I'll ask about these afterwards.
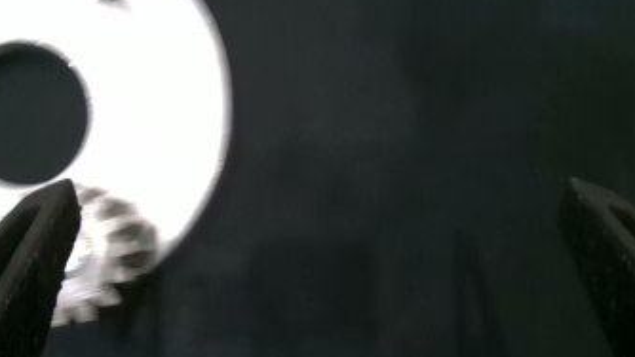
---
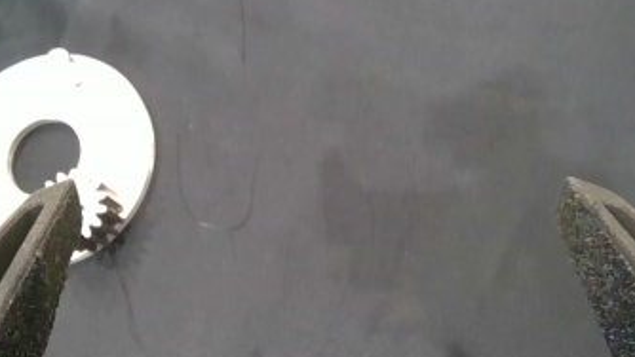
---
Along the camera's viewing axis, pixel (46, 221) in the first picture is 107 mm out.
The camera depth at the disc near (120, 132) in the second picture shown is 368 mm.
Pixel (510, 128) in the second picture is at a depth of 353 mm.
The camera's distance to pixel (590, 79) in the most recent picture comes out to 358 mm.
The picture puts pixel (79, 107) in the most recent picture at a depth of 375 mm.
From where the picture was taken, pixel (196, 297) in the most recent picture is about 338 mm away.
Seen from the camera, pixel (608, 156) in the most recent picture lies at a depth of 343 mm.
